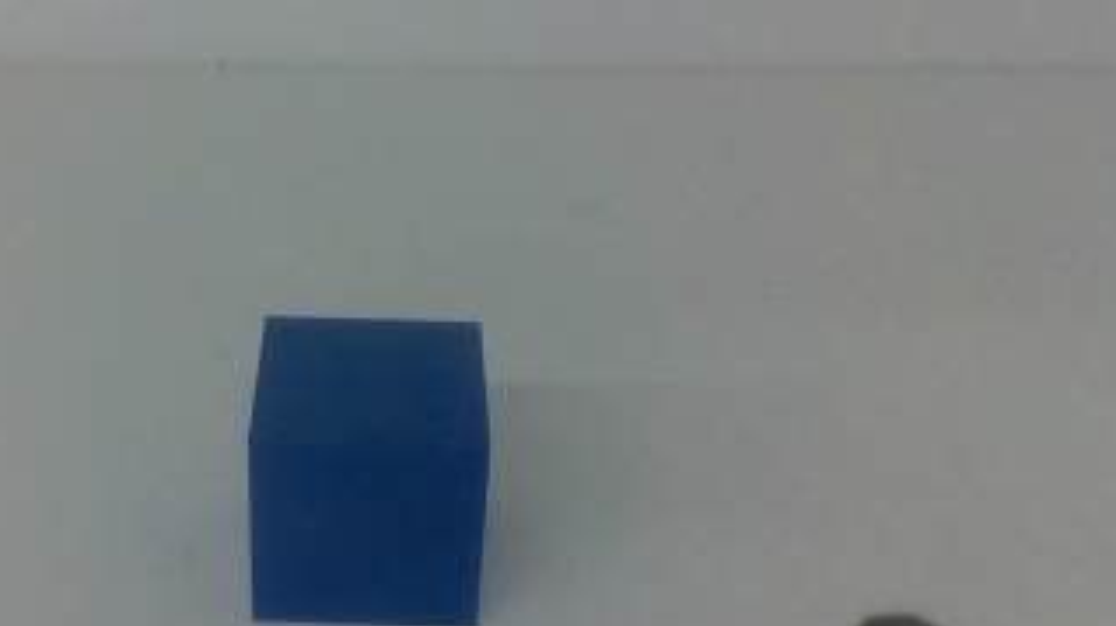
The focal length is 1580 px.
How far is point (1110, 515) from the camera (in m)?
0.386
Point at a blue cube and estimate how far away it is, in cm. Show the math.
Position in the image: (372, 382)
Endpoints: (369, 323), (369, 620)
Apparent span = 620 - 323 = 297 px
True span ≈ 6.7 cm
Distance = focal length · true span / apparent span = 1580 · 6.7 / 297 = 35.6 cm
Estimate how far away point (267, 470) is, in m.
0.329
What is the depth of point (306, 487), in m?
0.332
